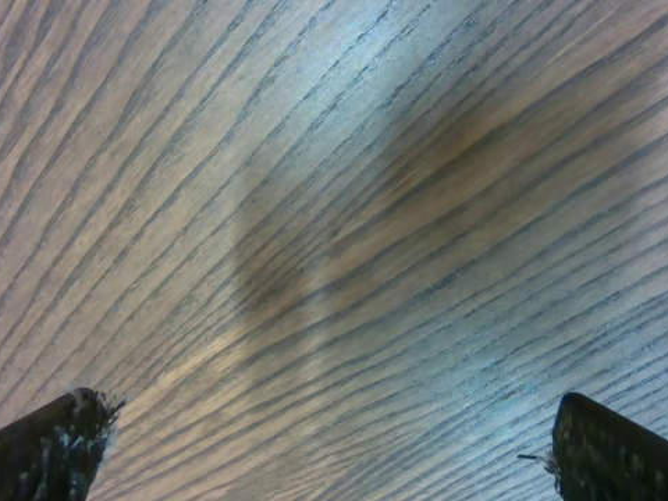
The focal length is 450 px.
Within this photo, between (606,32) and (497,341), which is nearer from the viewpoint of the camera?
(606,32)

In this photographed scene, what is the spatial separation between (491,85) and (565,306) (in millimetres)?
68

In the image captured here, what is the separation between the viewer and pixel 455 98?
12.3 centimetres

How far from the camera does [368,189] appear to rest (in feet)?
0.45

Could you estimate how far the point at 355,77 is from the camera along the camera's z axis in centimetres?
12.7

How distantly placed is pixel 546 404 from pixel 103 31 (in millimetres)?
184

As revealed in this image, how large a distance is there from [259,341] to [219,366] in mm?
21

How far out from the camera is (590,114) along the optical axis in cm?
11.7

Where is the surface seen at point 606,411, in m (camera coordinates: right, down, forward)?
(0.050, 0.029, 0.082)

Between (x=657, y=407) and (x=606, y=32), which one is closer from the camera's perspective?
(x=606, y=32)

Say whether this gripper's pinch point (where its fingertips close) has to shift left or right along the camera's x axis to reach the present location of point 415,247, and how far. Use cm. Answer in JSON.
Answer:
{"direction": "right", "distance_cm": 2.5}

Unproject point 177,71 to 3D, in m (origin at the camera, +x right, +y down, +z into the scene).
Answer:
(-0.048, -0.055, 0.138)

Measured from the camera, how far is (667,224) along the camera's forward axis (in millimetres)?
122

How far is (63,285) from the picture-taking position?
174mm

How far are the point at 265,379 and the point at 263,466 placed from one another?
1.63 inches

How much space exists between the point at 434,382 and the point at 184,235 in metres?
0.10

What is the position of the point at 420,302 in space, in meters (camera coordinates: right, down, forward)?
(0.028, 0.017, 0.144)

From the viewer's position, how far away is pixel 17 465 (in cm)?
6.8

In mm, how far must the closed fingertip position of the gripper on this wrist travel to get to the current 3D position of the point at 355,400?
69

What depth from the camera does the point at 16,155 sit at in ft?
0.53

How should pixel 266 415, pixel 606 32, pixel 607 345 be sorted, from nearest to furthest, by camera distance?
pixel 606 32 < pixel 607 345 < pixel 266 415

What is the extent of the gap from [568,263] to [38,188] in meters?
0.18

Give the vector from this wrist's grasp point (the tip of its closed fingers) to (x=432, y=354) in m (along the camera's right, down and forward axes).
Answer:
(0.032, 0.000, 0.054)

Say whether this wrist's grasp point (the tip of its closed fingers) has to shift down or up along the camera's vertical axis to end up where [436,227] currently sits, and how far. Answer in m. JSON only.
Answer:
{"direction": "up", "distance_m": 0.041}

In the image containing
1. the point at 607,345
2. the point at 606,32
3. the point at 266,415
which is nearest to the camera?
the point at 606,32

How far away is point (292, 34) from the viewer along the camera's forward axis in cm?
12.8
